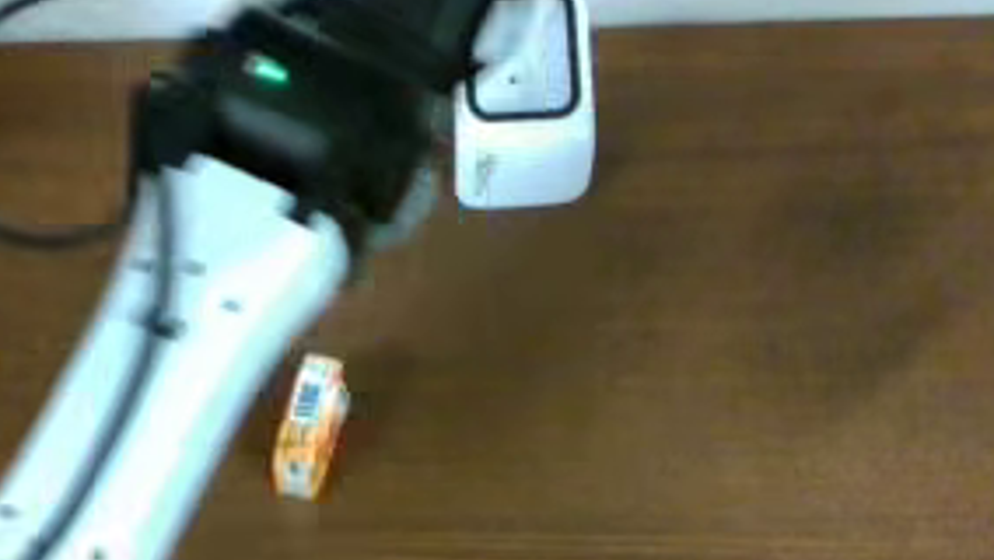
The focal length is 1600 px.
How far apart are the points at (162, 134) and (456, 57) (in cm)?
15.4
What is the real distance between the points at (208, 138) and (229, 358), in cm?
7.7
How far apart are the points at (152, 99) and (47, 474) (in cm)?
24.9
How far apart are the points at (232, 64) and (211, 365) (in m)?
0.106
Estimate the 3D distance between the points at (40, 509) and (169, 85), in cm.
26.5
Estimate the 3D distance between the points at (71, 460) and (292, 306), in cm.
9.0
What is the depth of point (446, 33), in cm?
60.7
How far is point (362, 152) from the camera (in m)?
0.528
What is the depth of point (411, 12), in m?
0.591
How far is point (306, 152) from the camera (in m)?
0.530
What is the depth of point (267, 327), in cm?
52.8
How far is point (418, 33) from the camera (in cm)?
59.0
